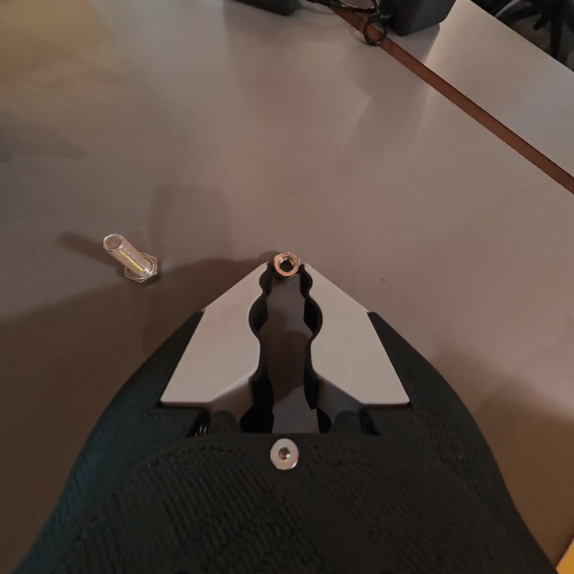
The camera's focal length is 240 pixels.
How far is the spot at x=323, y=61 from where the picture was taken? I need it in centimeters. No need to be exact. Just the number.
23

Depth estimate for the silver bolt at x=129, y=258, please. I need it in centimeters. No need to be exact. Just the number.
12

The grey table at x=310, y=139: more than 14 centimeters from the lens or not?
Yes.

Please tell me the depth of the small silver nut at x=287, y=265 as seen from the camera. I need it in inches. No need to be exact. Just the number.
6

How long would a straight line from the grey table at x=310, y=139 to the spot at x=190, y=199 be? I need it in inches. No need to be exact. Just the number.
4

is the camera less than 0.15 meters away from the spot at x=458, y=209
No.

